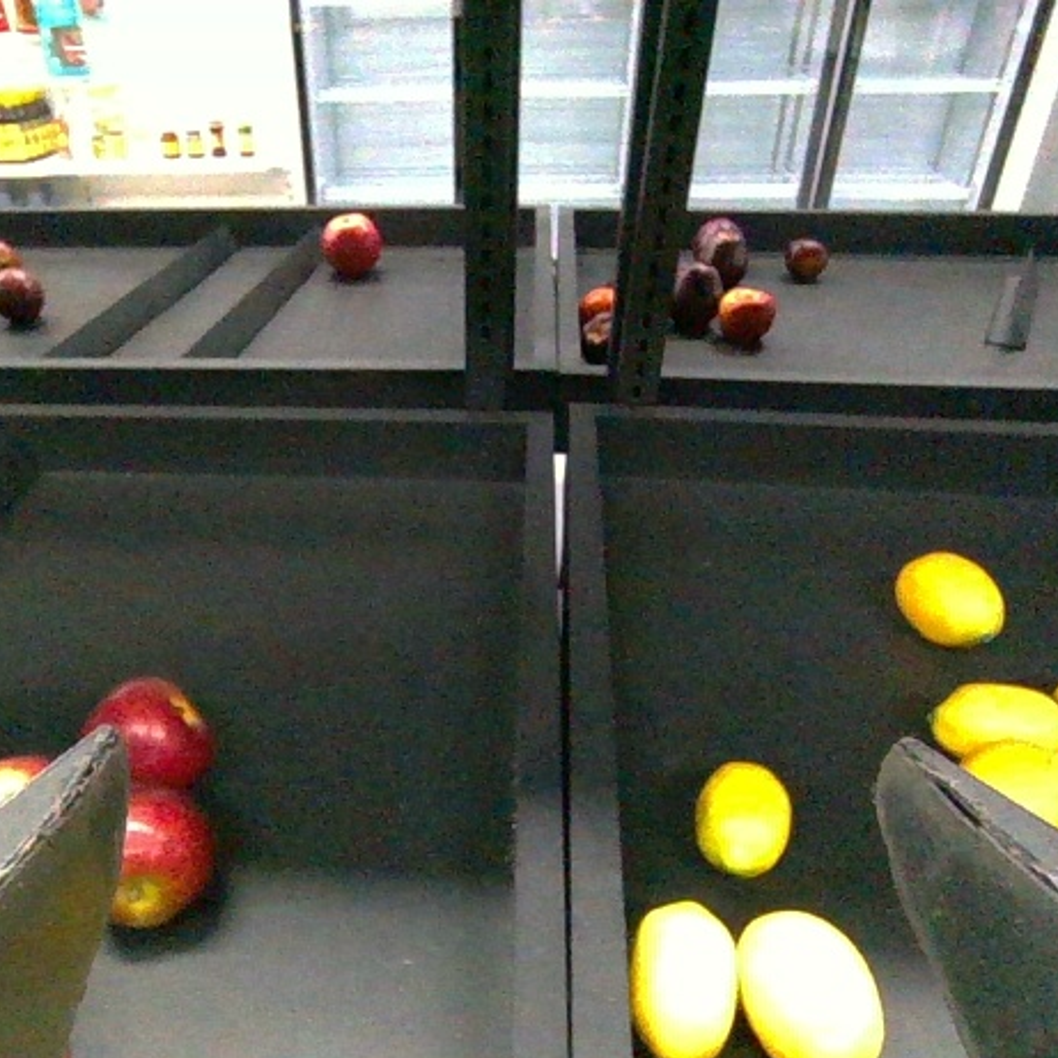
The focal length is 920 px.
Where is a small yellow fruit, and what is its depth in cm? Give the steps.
Location: (744, 813)
Endpoints: (743, 763), (743, 875)
Span in pixels = 875 − 763 = 112 px
Real span ≈ 7.0 cm
Depth = focal length × real span / span in pixels = 920 × 7.0 / 112 = 57.5 cm
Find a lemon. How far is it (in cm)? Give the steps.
Location: (948, 597)
Endpoints: (912, 562), (990, 640)
Span in pixels = √((990 − 912)² + (640 − 562)²) = 110 px
Real span ≈ 8.2 cm
Depth = focal length × real span / span in pixels = 920 × 8.2 / 110 = 68.6 cm
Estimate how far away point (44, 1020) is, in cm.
8.3
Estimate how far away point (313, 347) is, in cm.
126.2
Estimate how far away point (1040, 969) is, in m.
0.078
